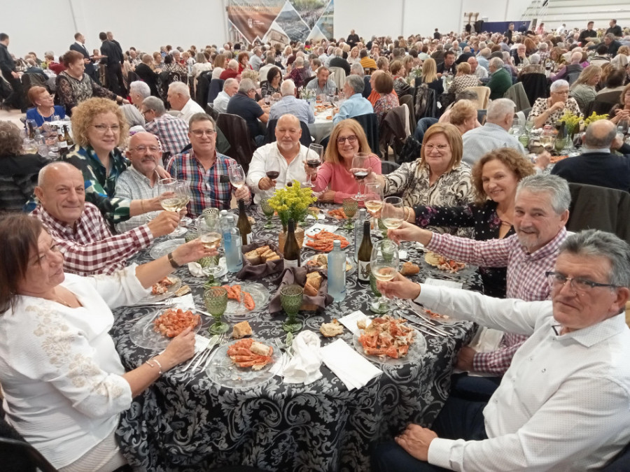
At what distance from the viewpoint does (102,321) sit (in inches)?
61.0

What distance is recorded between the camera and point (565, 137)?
158 inches

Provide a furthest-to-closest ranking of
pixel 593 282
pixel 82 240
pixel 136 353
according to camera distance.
pixel 82 240, pixel 136 353, pixel 593 282

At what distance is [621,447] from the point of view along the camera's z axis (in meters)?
1.21

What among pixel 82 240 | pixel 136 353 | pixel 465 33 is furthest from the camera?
pixel 465 33

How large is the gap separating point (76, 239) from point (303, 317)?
135 cm

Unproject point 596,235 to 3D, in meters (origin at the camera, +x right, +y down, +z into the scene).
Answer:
(0.90, 0.00, 1.29)

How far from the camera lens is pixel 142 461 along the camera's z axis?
1.54m

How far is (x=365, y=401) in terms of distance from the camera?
4.78 feet

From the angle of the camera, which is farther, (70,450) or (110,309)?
(110,309)

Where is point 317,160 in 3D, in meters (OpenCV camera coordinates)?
(0.02, -0.53, 2.82)

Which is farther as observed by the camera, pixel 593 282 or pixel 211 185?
pixel 211 185

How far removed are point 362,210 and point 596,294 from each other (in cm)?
159

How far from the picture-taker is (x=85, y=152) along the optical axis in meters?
2.81

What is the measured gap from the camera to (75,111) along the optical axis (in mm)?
2824

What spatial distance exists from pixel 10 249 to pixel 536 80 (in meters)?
8.70

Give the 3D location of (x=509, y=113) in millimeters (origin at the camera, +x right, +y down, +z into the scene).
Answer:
(1838, -1155, 3816)

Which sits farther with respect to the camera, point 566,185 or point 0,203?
point 0,203

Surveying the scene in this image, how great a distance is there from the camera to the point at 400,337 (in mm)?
1595

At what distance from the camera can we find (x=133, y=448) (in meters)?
1.52

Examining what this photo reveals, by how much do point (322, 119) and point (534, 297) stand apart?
15.9 feet

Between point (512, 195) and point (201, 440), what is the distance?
199 centimetres

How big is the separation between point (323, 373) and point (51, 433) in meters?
0.95
